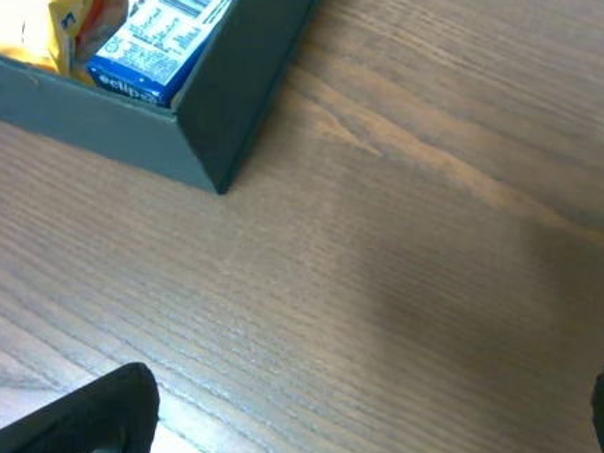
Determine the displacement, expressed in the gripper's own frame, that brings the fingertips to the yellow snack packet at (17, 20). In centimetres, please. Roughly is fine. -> left by 15 cm, up by 7 cm and forward by 13 cm
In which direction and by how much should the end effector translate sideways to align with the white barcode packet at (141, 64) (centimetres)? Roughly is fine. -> left by 10 cm
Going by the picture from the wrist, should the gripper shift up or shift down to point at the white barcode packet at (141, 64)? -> up
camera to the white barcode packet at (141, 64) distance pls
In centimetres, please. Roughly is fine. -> about 19 cm
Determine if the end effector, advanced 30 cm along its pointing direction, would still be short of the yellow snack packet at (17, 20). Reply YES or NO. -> NO
